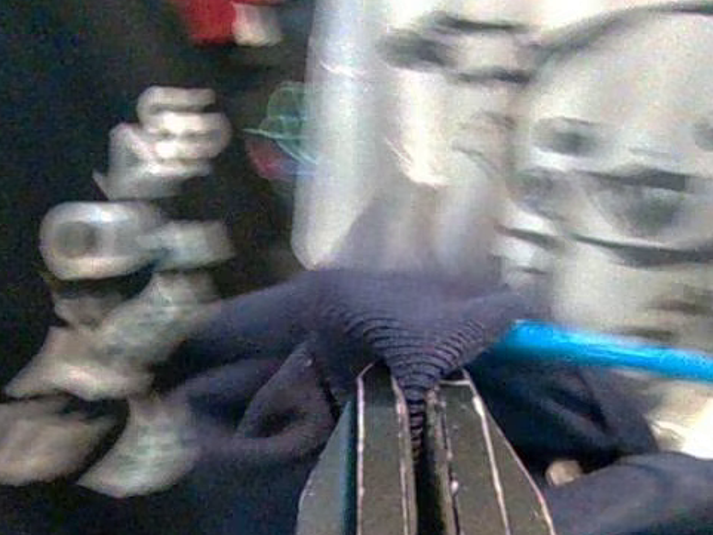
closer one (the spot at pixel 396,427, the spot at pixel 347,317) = spot at pixel 396,427
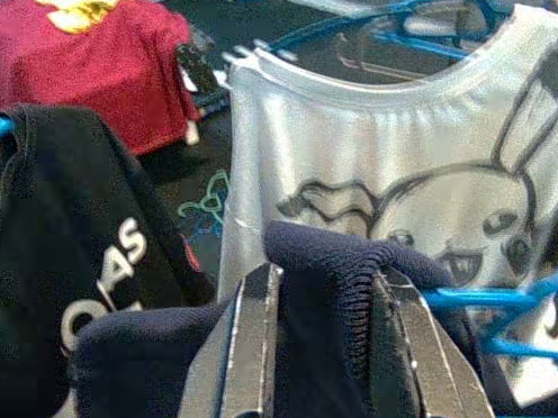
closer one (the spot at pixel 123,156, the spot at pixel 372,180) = spot at pixel 123,156
